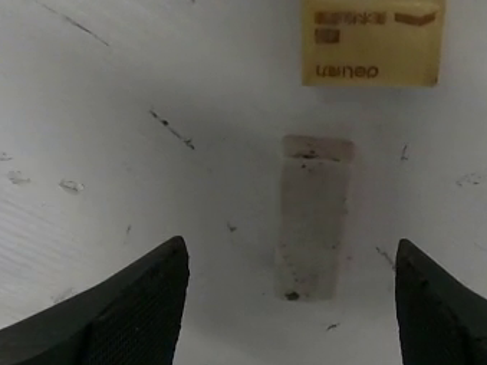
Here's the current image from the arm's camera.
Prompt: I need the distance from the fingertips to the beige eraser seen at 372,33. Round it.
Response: approx. 2 in

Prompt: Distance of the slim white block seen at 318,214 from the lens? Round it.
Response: approx. 6 in

